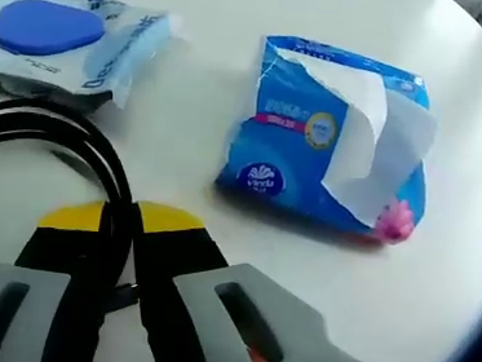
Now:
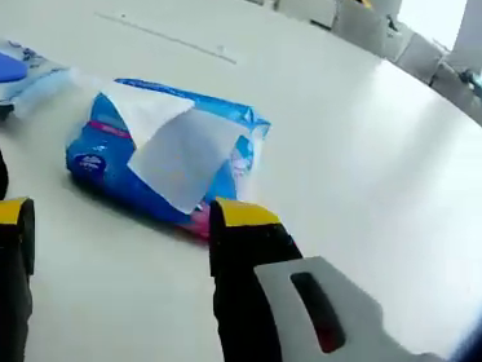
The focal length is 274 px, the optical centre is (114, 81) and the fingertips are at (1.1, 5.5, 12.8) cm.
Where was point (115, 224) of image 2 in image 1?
[278, 242]
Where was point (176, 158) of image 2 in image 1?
[370, 161]
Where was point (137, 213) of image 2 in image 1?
[303, 224]
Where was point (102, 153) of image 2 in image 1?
[274, 160]
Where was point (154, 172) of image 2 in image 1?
[347, 182]
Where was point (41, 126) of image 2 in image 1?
[151, 109]
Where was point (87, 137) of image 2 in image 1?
[253, 140]
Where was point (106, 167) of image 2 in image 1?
[284, 182]
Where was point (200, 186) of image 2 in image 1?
[387, 191]
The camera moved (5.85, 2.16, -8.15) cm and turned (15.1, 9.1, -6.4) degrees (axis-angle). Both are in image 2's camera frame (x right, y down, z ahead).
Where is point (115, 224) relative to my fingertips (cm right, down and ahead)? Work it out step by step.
In image 1: (278, 242)
Lens distortion: too large to triangulate
Depth ≈ 16.8 cm
Right of the camera ≈ 0.1 cm
Down from the camera ≈ 9.7 cm
Offset = (right, down, depth) − fingertips = (0.1, 9.7, 16.8) − (1.1, 5.5, 12.8) = (-1.0, 4.2, 4.0) cm
Would the fingertips close on that exact spot? no
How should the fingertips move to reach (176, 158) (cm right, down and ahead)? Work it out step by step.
In image 1: (370, 161)
Lens distortion: too large to triangulate
Depth ≈ 16.2 cm
Right of the camera ≈ 3.8 cm
Down from the camera ≈ 4.8 cm
Offset = (right, down, depth) − fingertips = (3.8, 4.8, 16.2) − (1.1, 5.5, 12.8) = (2.7, -0.7, 3.4) cm
Would the fingertips close on that exact spot? no
